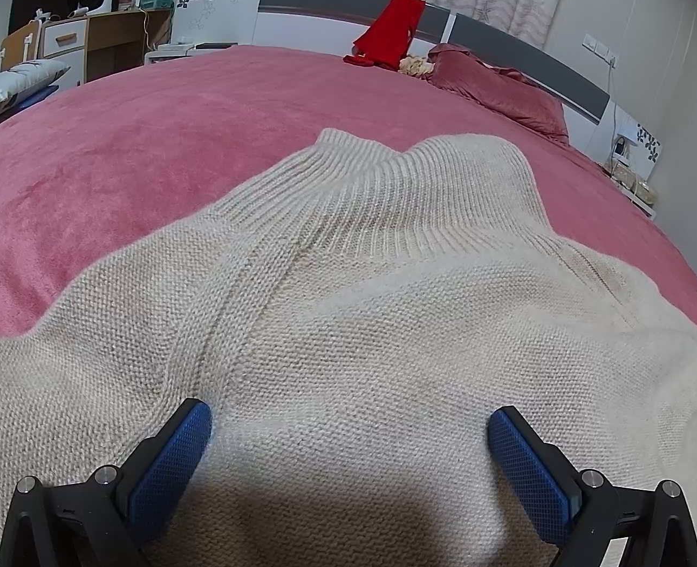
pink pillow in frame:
YES
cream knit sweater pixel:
<352, 332>
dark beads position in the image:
no dark beads in this image
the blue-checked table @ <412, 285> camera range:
no blue-checked table in view
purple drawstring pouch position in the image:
not visible
